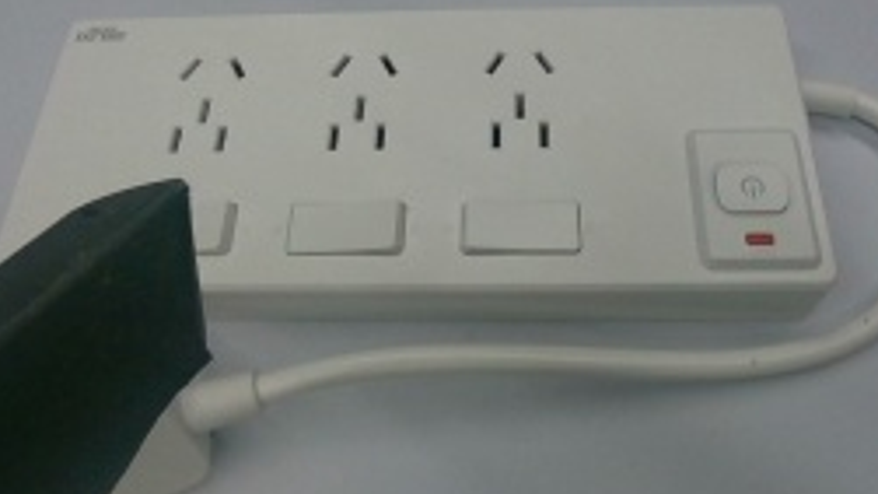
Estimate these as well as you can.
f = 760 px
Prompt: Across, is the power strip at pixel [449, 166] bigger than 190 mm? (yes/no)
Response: No

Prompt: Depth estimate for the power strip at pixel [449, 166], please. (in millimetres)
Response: 201 mm

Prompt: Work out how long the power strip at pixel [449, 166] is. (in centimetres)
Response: 21.3 cm

